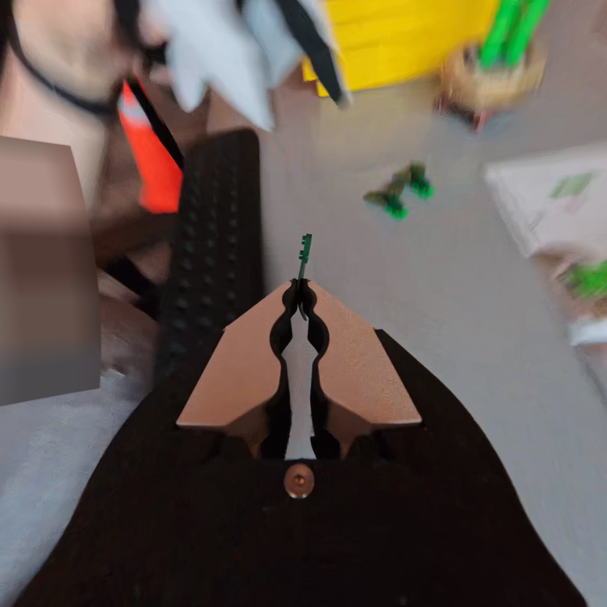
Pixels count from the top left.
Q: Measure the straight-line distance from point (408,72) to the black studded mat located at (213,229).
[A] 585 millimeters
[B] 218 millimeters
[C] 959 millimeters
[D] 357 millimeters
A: D
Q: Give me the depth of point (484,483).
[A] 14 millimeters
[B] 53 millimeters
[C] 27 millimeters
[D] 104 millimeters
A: B
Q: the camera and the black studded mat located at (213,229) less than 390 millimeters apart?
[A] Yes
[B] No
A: A
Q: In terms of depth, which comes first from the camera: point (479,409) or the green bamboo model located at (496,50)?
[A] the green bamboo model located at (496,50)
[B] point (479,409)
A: B
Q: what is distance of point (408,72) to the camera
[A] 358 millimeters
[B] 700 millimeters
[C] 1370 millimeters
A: A
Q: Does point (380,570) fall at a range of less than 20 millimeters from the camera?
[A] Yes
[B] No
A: B
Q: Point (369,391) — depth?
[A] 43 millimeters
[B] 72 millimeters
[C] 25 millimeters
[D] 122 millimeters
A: B
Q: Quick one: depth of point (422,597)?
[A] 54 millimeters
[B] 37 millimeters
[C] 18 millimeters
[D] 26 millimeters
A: B
